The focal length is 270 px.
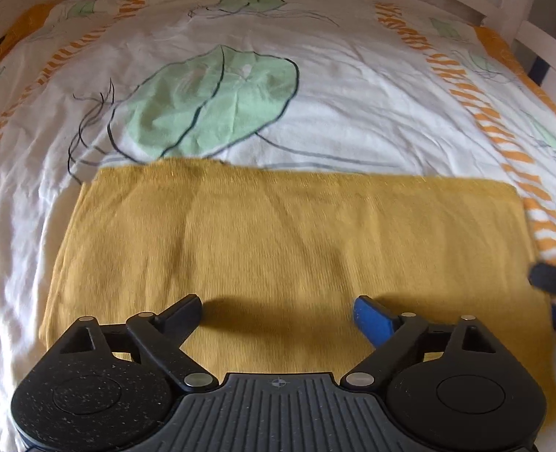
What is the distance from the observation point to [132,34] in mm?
446

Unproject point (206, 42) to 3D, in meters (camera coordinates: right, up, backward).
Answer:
(-0.124, 0.320, -0.387)

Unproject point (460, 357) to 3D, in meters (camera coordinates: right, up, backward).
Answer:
(0.053, -0.038, -0.060)

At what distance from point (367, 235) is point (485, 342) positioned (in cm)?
11.1

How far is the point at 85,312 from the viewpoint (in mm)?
140

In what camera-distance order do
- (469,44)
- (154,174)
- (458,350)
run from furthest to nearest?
1. (469,44)
2. (154,174)
3. (458,350)

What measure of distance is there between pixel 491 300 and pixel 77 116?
48.1 cm

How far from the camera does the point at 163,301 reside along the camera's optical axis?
151 millimetres

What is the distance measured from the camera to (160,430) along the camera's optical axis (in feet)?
0.131

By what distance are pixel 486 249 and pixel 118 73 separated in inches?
20.71

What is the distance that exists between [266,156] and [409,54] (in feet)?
1.416

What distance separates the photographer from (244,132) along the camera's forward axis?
0.248 m

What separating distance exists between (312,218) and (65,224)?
203mm

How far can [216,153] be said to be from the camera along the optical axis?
0.235 m

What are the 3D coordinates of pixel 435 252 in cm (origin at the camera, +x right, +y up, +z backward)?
(10.8, -1.7, -16.6)

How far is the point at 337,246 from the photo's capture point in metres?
0.169

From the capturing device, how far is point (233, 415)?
0.047 metres

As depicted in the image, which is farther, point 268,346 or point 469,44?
point 469,44

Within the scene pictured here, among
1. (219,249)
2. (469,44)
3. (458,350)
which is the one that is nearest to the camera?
(458,350)

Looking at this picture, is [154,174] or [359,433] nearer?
[359,433]

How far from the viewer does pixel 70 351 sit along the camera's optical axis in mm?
64

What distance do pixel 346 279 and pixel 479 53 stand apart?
81.6cm

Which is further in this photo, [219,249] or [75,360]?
[219,249]
